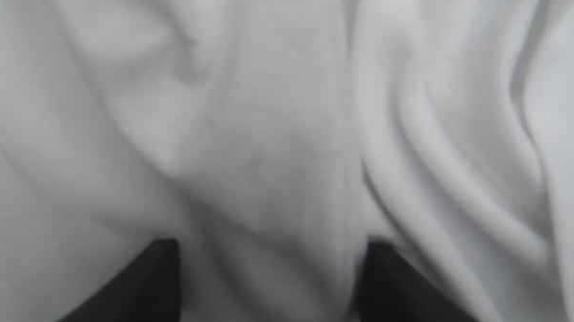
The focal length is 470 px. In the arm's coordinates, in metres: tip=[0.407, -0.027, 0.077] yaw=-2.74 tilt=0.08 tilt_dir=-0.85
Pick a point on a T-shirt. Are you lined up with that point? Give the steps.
T-shirt: at (249, 87)
Where the gripper would land: (270, 275)
Error right in the picture ~ -0.006 m
Error up in the picture ~ 0.049 m
Picture right, in the arm's axes = (cos(yaw), sin(yaw)) = (cos(-2.74), sin(-2.74)) = (-0.920, -0.391)
Picture up, in the arm's axes = (-sin(yaw), cos(yaw)) = (0.391, -0.920)
Move = error right * picture right + error up * picture up = -0.006 * (-0.920, -0.391) + 0.049 * (0.391, -0.920) = (0.025, -0.043) m
New position = tip + move = (0.407, -0.027) + (0.025, -0.043) = (0.432, -0.070) m
Length of the move = sqrt(0.025**2 + (-0.043)**2) = 0.050 m
Lined up (within 0.02 m)? 0.050 >= 0.02, so no
